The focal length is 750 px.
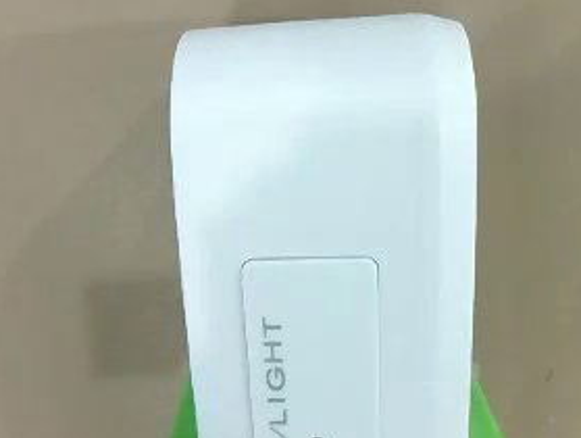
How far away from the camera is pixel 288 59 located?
0.103 metres

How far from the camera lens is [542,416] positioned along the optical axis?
20.6 cm

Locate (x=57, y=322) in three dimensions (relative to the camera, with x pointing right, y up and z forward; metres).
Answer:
(-0.062, -0.027, 0.195)

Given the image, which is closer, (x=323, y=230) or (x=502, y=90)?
(x=323, y=230)

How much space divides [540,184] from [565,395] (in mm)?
63

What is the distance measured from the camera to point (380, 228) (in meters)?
0.105

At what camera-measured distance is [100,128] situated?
18.2 centimetres

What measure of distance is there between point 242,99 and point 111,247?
0.099 metres

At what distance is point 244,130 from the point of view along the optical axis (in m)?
0.103

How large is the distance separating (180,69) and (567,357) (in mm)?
147

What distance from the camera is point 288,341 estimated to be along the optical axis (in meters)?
0.110

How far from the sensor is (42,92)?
0.587 feet

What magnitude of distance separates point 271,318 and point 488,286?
0.102 metres

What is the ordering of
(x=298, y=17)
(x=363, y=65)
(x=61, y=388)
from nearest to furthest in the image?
(x=363, y=65)
(x=298, y=17)
(x=61, y=388)

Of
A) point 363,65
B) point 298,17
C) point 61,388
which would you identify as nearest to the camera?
point 363,65

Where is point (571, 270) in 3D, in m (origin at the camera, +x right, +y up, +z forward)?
(0.075, -0.014, 0.194)

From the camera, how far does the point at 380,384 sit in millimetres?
111

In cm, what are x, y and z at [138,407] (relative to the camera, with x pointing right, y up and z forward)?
(-4.2, -5.2, 20.2)

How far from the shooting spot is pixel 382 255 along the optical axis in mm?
106

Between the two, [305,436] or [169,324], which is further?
[169,324]

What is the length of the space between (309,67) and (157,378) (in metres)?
0.122

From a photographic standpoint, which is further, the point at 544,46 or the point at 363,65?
the point at 544,46

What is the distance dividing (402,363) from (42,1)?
0.124 meters
